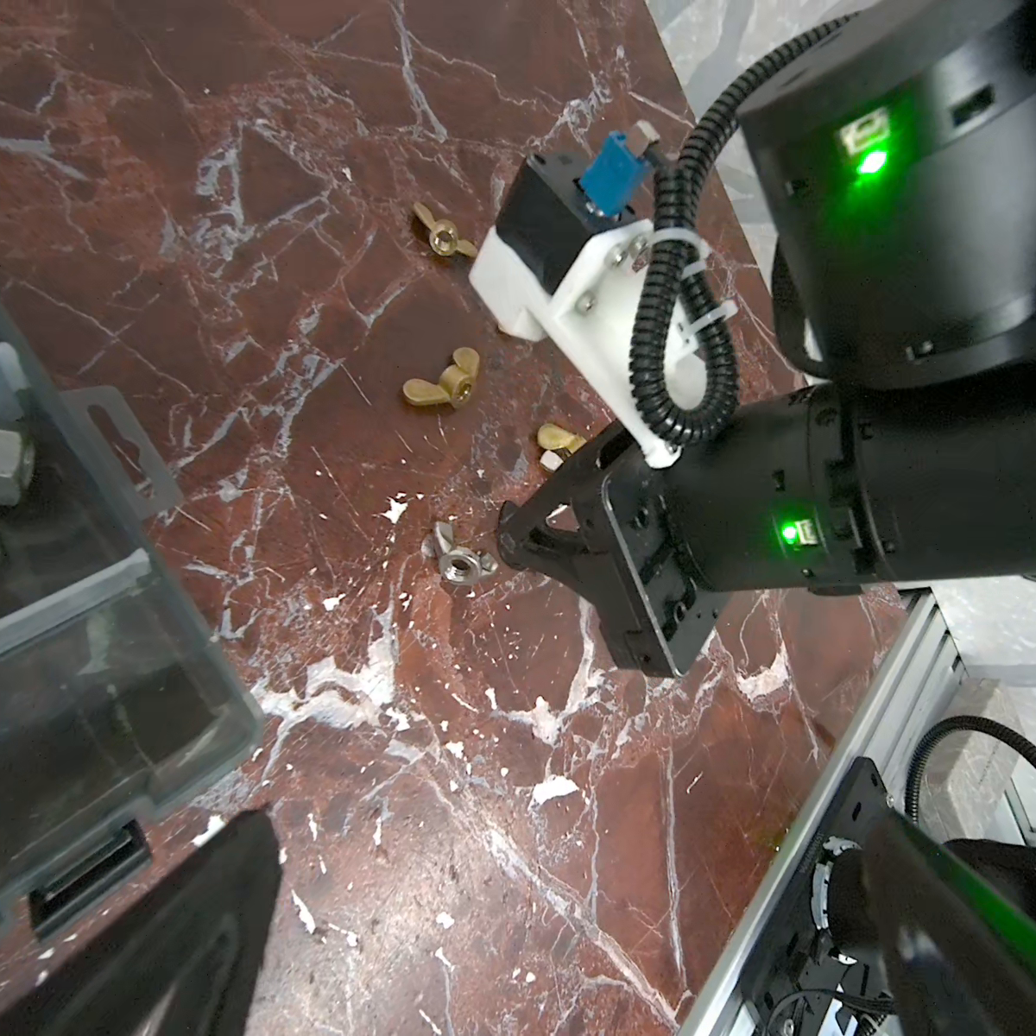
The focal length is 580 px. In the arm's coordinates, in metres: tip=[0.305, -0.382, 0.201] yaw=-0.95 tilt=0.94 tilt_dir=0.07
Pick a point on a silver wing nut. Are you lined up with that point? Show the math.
Silver wing nut: pixel (461, 564)
Spot straight below the gripper: (302, 765)
Gap right in the image ≈ 0.061 m
Gap up in the image ≈ 0.085 m
Image right, in the arm's axes = (cos(yaw), sin(yaw)) = (cos(-0.95), sin(-0.95)) = (0.582, -0.813)
Image up, in the arm's axes = (-sin(yaw), cos(yaw)) = (0.813, 0.582)
Move = gap right × image right + gap up × image up = 0.061 × (0.582, -0.813) + 0.085 × (0.813, 0.582) = (0.105, 0.000) m
New position = tip + move = (0.305, -0.382) + (0.105, 0.000) = (0.410, -0.382) m
Length of the move = √(0.105² + 0.000²) = 0.105 m
Lined up (within 0.02 m)? 0.105 ≥ 0.02, so no
